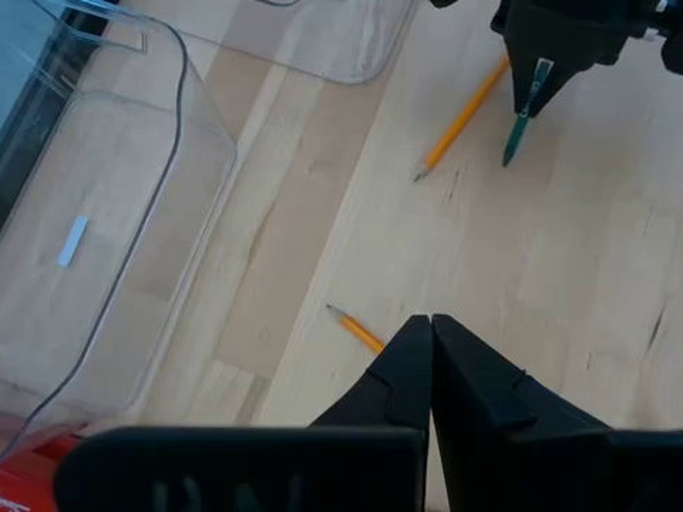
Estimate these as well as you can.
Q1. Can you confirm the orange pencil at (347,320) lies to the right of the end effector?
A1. No

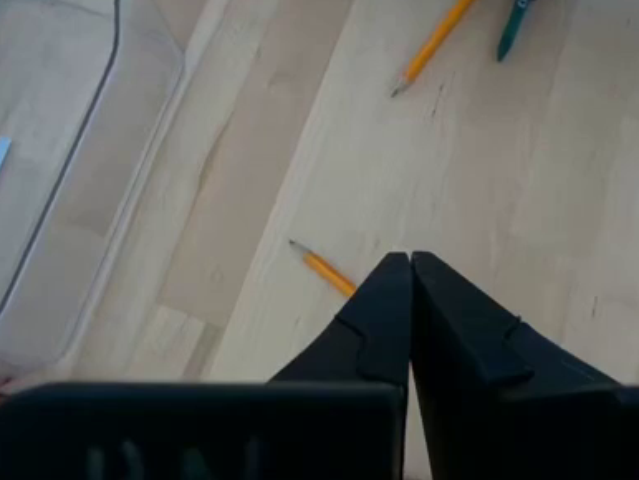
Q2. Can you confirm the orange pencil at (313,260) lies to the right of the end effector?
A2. No

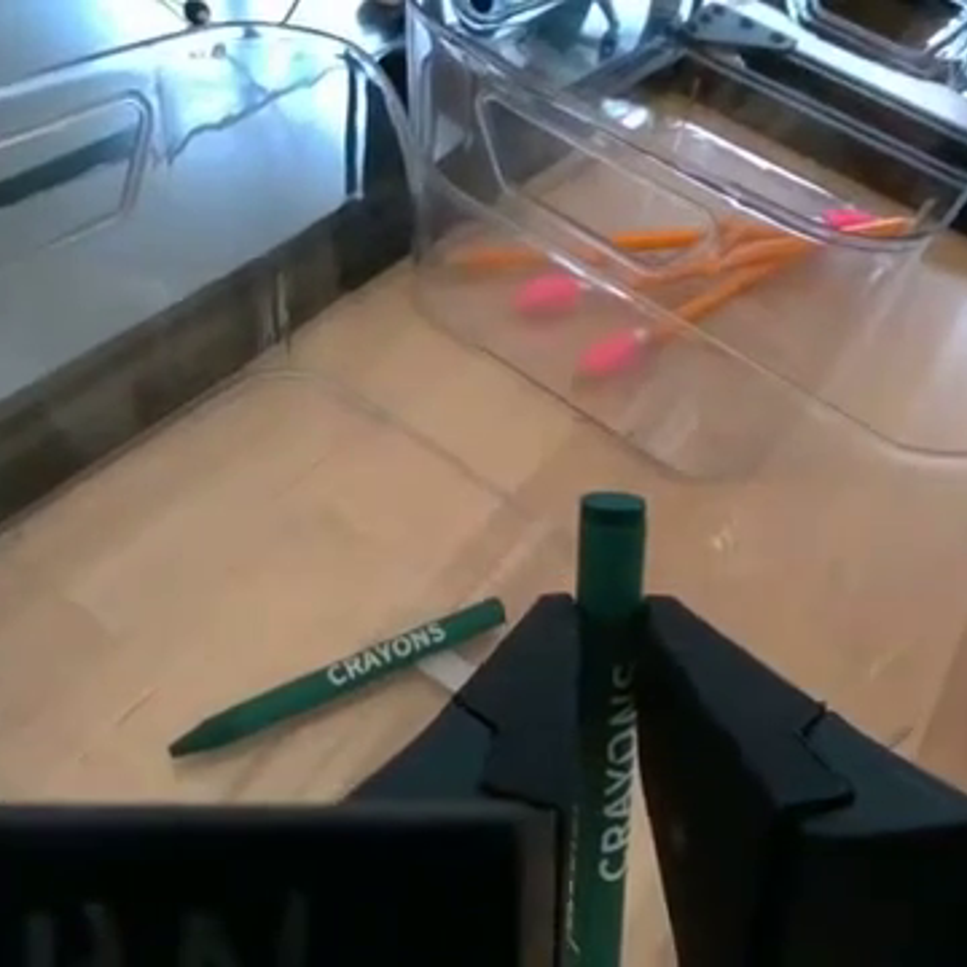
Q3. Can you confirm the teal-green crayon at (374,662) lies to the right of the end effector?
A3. No

